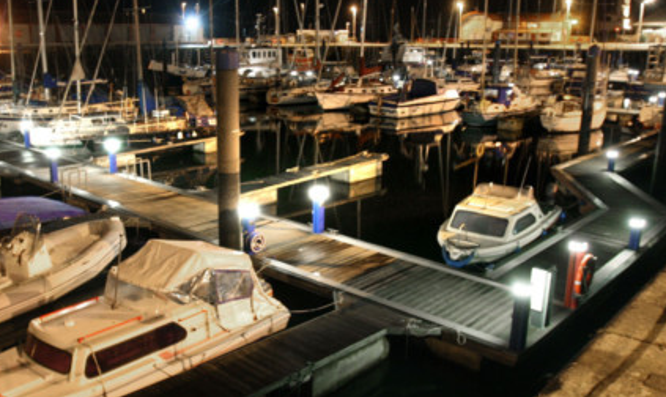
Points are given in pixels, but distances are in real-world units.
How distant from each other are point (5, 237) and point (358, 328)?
362 inches

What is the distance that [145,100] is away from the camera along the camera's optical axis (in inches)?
1152

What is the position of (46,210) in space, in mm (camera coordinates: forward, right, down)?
(15425, -8420, 363)

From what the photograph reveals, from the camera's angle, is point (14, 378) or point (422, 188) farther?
point (422, 188)

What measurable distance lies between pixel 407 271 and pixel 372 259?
101 centimetres

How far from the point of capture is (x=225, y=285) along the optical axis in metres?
9.71

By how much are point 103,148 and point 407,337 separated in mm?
20764

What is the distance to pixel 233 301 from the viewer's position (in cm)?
974

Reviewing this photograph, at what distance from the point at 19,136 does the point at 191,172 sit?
10080mm

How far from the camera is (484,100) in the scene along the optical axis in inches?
1622

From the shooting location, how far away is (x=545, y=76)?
2260 inches

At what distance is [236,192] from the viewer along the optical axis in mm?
12089

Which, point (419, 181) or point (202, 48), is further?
point (202, 48)

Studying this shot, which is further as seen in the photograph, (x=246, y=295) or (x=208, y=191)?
(x=208, y=191)

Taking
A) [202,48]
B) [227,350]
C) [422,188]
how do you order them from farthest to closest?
[202,48], [422,188], [227,350]

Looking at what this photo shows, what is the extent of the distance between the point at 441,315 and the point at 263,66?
4898cm

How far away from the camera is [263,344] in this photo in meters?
9.65

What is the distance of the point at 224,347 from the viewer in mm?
9407

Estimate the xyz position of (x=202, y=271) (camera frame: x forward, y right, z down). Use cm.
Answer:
(974, -235, 131)

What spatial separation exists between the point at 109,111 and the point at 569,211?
23.4 m

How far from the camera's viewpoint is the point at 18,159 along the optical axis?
23.0 m

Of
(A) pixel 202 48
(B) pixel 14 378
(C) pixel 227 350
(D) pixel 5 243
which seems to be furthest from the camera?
(A) pixel 202 48

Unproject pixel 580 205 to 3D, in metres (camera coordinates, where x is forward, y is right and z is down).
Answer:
(20.02, 8.44, 0.20)
